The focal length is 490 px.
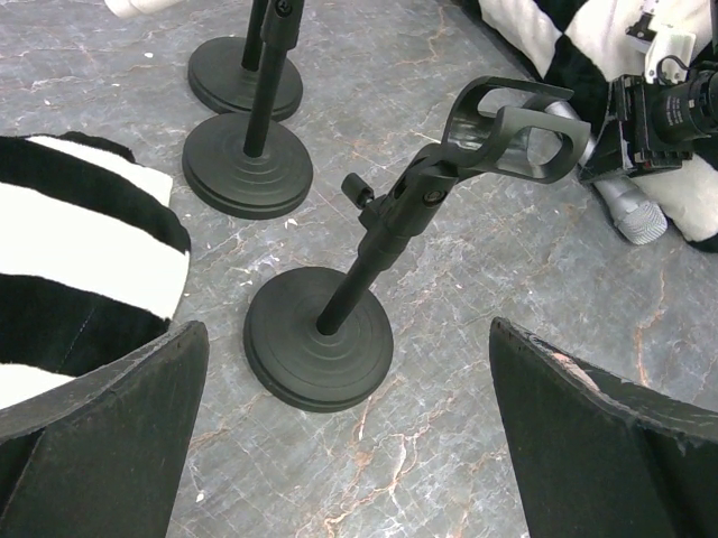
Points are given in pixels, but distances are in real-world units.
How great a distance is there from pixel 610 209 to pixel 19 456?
24.30 inches

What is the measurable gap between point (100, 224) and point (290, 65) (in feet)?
0.922

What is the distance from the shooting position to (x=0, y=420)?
0.250ft

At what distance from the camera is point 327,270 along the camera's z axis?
38.0 centimetres

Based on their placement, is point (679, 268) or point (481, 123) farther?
point (679, 268)

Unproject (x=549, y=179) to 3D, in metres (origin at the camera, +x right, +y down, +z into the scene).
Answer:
(0.080, -0.038, 0.206)

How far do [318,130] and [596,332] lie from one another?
0.336m

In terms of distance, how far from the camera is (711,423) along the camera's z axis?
74 millimetres

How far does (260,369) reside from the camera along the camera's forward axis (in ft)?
1.069

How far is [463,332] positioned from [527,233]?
160 millimetres

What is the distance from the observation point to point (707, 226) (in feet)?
1.850

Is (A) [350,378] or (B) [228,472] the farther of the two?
(A) [350,378]

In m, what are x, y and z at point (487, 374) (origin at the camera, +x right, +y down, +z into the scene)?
(0.105, 0.087, 0.398)

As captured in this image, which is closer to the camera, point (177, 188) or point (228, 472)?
point (228, 472)

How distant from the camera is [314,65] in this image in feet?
1.771

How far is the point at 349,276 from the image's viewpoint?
289 millimetres

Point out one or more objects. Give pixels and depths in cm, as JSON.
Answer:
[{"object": "striped cloth", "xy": [5, 280], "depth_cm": 27.6}]

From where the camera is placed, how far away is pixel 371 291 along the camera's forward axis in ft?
1.320
